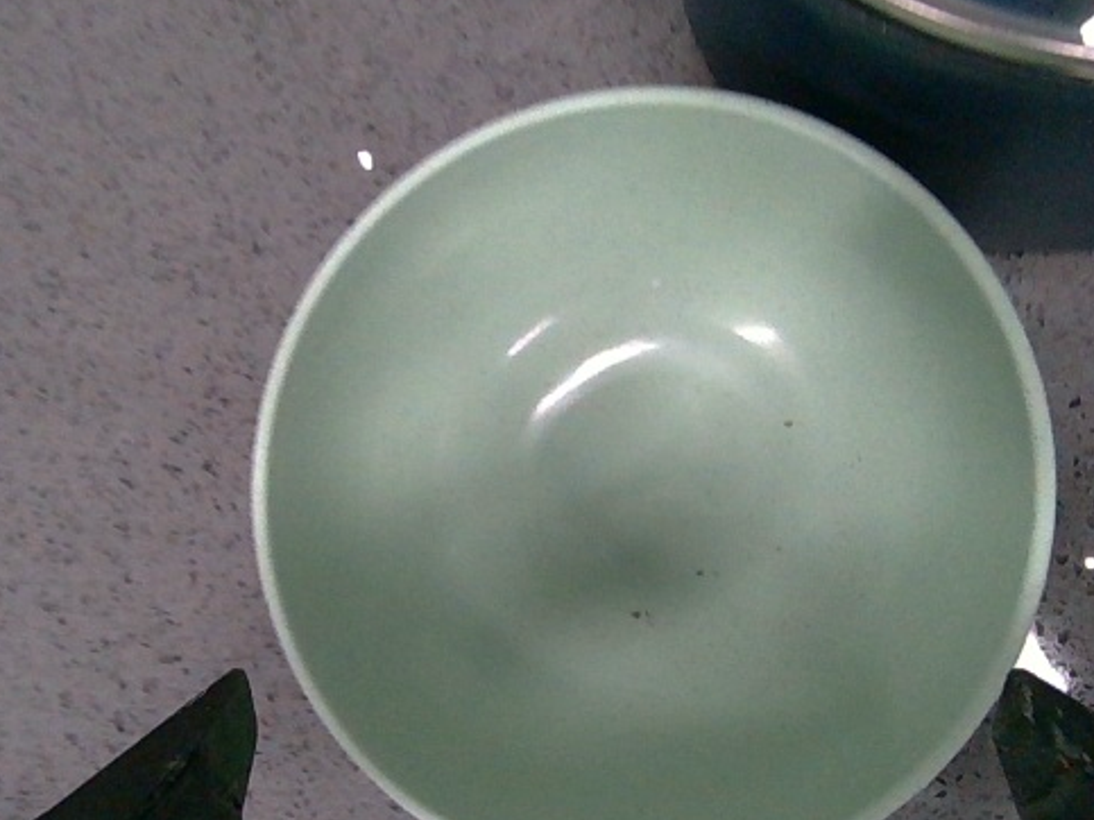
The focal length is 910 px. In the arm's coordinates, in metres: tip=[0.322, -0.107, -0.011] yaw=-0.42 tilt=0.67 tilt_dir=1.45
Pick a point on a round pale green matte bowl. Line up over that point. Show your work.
Round pale green matte bowl: at (653, 456)
Going straight down, the gripper lands at: (667, 647)
Offset right in the picture ≈ -0.003 m
Offset up in the picture ≈ 0.040 m
Picture right, in the arm's axes = (cos(yaw), sin(yaw)) = (cos(-0.42), sin(-0.42)) = (0.913, -0.408)
Picture up, in the arm's axes = (-sin(yaw), cos(yaw)) = (0.408, 0.913)
Move = offset right * picture right + offset up * picture up = -0.003 * (0.913, -0.408) + 0.040 * (0.408, 0.913) = (0.014, 0.038) m
New position = tip + move = (0.322, -0.107) + (0.014, 0.038) = (0.336, -0.069) m
Distance to move = sqrt(0.014^2 + 0.038^2) = 0.040 m
Lined up before moving (within 0.02 m)? 0.040 >= 0.02, so no
